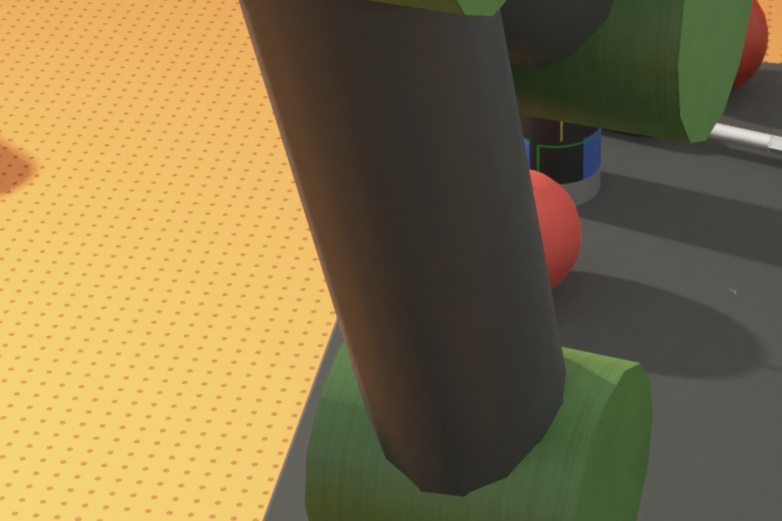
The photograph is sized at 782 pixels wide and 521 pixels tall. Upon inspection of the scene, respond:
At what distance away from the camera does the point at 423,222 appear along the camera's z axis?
0.636 m

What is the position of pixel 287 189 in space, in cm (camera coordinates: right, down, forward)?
(-13.2, -9.1, 270.4)

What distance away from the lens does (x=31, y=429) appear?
228.7 centimetres

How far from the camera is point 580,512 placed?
739mm

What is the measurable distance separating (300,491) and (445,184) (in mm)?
360

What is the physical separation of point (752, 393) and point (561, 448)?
29.3 cm

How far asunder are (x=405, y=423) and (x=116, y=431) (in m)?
1.590

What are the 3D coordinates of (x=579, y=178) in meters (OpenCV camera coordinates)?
(0.102, -0.045, 1.154)

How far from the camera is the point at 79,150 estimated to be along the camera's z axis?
2.813 meters

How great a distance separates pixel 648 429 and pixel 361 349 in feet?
0.513

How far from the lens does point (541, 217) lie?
1.047 meters

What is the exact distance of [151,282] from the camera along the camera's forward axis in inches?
99.56

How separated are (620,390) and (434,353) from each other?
102 millimetres

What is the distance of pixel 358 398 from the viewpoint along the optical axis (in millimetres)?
766

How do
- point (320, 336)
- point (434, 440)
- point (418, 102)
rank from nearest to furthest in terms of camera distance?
point (418, 102) → point (434, 440) → point (320, 336)

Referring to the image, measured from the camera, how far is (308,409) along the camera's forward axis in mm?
1011

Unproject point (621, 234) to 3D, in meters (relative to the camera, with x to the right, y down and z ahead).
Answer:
(0.123, -0.014, 1.135)

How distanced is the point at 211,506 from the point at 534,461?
4.765 ft

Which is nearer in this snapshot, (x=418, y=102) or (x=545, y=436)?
(x=418, y=102)

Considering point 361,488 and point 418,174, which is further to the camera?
point 361,488

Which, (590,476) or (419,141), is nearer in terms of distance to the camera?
(419,141)

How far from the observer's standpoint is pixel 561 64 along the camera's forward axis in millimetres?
686

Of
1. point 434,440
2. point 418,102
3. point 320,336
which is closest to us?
point 418,102
